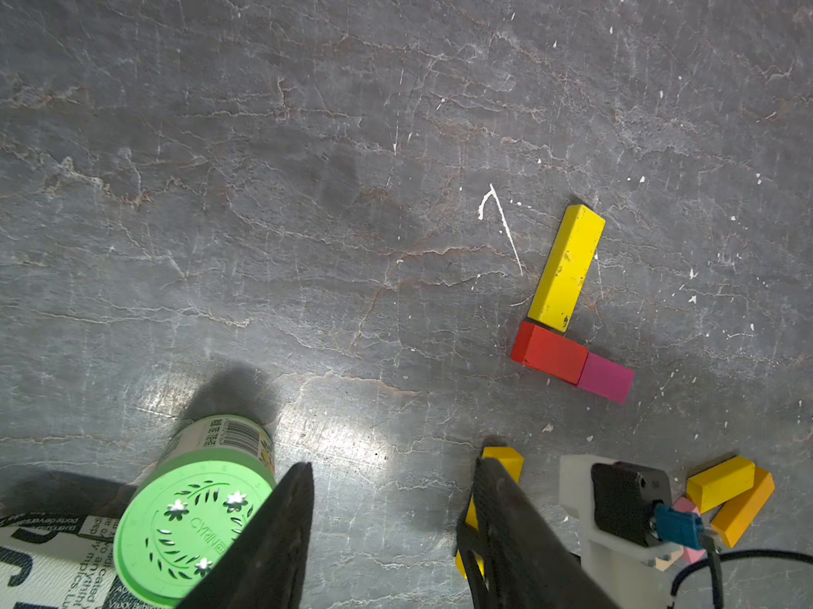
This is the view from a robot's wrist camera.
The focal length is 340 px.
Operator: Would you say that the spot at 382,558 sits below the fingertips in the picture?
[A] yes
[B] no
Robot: [A] yes
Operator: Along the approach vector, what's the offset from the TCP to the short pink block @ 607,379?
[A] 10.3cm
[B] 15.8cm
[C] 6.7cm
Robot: [B] 15.8cm
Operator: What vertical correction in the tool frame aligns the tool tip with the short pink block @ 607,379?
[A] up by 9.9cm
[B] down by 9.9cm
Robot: [B] down by 9.9cm
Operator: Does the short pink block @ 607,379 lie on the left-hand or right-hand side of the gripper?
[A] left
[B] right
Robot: [B] right
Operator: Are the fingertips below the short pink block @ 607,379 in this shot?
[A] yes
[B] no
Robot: [A] yes
